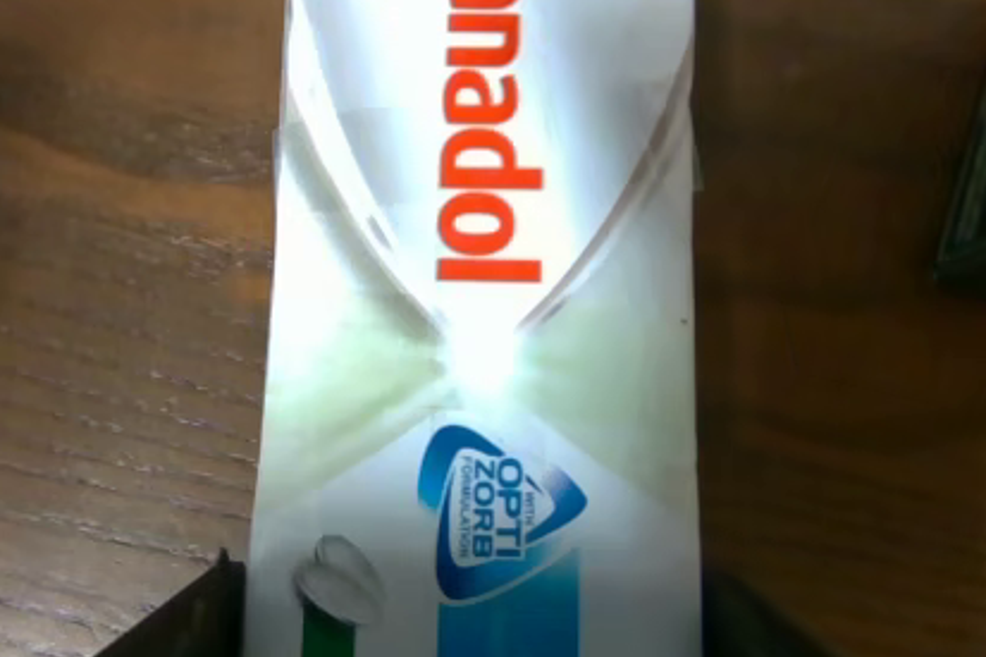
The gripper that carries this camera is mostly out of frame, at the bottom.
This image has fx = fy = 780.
Going by the hand-eye camera, the hand must shift toward the white Panadol cardboard box seen at (488,275) up.
In the pointing direction, the distance still to close between the jaws and the white Panadol cardboard box seen at (488,275) is 9 millimetres.
